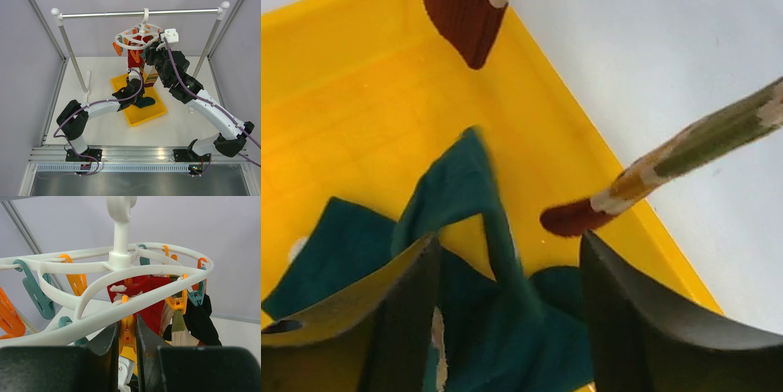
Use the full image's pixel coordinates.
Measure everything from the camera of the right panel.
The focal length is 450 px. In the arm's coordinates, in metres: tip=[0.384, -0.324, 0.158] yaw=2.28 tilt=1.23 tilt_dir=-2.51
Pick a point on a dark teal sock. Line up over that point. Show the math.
Dark teal sock: pixel (481, 322)
Where the gripper would land: (460, 289)
Offset right in the image ≈ 0.012 m
Offset up in the image ≈ -0.020 m
Image right, in the arm's axes = (cos(yaw), sin(yaw)) = (cos(2.28), sin(2.28)) = (-0.651, 0.759)
Image up, in the arm's axes = (-sin(yaw), cos(yaw)) = (-0.759, -0.651)
Move = offset right × image right + offset up × image up = 0.012 × (-0.651, 0.759) + (-0.020) × (-0.759, -0.651) = (0.007, 0.022) m
Target = tip + move = (0.384, -0.324) + (0.007, 0.022) = (0.391, -0.302) m
Distance to move = √(0.007² + 0.022²) = 0.023 m
Lined up to begin with (within 0.02 m)? 0.023 ≥ 0.02, so no
